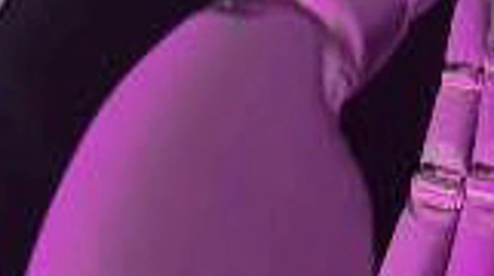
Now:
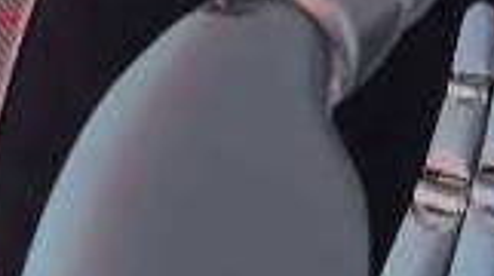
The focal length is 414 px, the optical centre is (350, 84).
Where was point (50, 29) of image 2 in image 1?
out of view
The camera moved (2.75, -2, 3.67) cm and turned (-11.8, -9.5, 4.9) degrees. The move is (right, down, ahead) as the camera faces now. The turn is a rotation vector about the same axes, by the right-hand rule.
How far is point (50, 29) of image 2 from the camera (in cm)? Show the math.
Match in image 1: out of view, so can't triangulate
Depth ≈ 109.2 cm
